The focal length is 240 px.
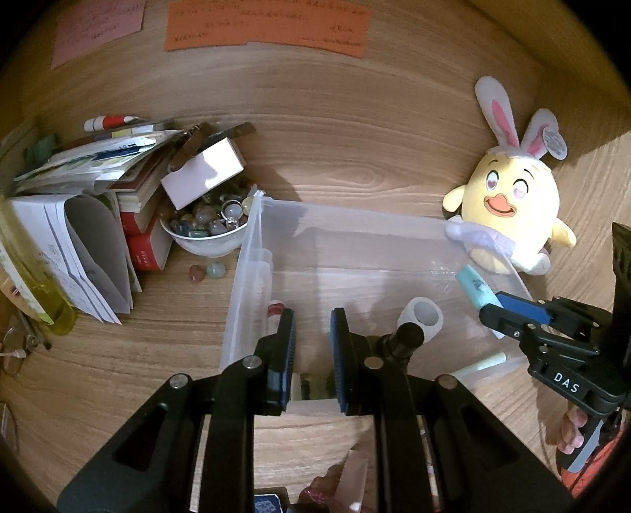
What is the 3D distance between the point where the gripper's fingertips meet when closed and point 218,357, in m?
0.096

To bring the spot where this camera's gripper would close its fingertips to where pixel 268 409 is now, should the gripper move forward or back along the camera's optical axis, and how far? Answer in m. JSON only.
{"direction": "back", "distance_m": 0.067}

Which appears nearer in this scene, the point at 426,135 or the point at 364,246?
the point at 364,246

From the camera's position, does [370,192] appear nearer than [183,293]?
No

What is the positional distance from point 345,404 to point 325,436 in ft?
0.355

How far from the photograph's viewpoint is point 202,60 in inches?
6.39

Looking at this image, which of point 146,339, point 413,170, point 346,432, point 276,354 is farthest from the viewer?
point 413,170

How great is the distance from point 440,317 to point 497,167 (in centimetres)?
21.7

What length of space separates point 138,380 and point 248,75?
0.293 meters

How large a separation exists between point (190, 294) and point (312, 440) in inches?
6.48

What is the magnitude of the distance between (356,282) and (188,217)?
0.575 ft

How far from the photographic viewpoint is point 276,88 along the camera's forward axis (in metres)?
0.204

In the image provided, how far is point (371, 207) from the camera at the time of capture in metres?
0.332

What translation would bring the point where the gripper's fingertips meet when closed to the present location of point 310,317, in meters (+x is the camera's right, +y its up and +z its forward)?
(-0.004, -0.020, 0.078)

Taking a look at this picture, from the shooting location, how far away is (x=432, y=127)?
0.258 meters

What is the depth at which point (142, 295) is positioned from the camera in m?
0.191

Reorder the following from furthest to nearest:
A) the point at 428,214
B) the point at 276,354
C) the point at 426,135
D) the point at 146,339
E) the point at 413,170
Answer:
the point at 428,214, the point at 413,170, the point at 426,135, the point at 146,339, the point at 276,354

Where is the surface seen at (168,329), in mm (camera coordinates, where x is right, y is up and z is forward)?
(-127, -64, 174)

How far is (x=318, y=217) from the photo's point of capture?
8.15 inches

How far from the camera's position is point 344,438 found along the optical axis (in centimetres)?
13.6

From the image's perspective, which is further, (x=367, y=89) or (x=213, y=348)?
(x=367, y=89)

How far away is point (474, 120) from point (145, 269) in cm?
44.6

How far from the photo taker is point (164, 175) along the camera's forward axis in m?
0.186

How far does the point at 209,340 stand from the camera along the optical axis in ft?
0.580

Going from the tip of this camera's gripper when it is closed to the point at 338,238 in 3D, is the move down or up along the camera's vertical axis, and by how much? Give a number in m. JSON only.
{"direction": "up", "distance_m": 0.050}

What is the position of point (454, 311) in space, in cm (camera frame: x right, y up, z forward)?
(15.4, -6.2, 23.3)

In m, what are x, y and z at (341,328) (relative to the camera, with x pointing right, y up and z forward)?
(0.011, -0.031, 0.099)
